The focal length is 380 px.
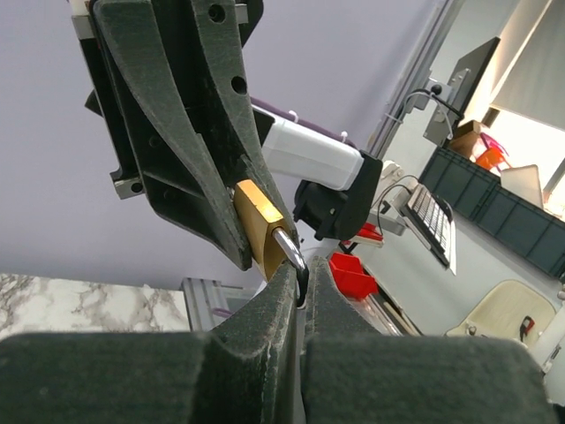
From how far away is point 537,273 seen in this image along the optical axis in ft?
6.77

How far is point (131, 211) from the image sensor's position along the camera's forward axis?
0.78 metres

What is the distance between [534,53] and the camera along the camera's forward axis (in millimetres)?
2567

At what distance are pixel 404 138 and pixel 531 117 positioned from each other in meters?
0.90

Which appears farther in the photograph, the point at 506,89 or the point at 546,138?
the point at 506,89

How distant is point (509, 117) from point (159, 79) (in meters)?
3.08

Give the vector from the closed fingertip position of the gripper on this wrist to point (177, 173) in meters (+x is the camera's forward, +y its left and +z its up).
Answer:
(0.045, 0.059, 0.039)

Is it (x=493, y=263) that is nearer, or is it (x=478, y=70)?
(x=478, y=70)

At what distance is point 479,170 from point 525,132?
48.2 centimetres

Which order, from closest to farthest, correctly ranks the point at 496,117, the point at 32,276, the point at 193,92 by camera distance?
1. the point at 193,92
2. the point at 32,276
3. the point at 496,117

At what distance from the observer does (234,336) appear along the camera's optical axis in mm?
75

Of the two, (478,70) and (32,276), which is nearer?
(478,70)

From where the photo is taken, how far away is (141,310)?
2.485 feet

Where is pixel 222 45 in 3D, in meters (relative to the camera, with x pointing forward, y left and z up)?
(0.180, 0.027, 0.077)

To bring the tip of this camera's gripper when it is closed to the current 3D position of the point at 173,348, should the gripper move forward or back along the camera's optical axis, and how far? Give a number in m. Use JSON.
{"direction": "back", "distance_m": 0.114}

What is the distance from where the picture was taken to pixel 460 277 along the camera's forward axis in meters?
2.47

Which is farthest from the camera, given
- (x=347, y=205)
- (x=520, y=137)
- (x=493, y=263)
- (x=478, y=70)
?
(x=520, y=137)

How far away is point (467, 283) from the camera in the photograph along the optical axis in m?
2.42

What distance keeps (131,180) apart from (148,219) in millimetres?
612

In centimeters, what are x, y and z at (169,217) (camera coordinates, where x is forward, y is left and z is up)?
(20.6, 5.8, -0.3)

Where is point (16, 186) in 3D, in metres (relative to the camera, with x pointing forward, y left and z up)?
(0.688, 0.445, 0.042)

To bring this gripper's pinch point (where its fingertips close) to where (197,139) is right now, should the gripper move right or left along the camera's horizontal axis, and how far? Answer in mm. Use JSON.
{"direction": "left", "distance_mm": 45}

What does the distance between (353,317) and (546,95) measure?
3.06 metres

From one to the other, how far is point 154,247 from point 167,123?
704 millimetres

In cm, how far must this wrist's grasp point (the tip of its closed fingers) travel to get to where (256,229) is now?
2.4

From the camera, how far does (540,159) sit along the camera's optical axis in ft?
7.82

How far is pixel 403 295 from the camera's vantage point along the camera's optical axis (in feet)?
9.39
